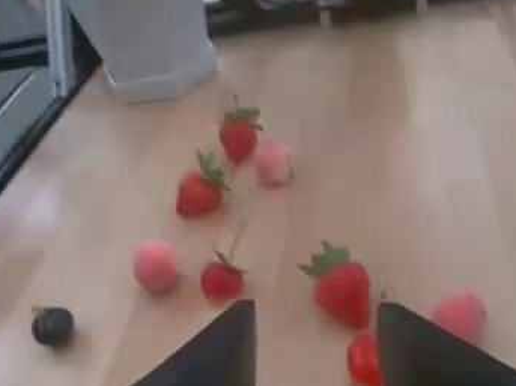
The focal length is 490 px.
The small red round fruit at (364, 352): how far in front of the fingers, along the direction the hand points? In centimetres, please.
11.4 cm in the pointing direction.
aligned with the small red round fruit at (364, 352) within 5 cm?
no
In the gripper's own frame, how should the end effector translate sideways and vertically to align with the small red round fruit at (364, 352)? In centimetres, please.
Move 3.5 cm right and 7.4 cm down.
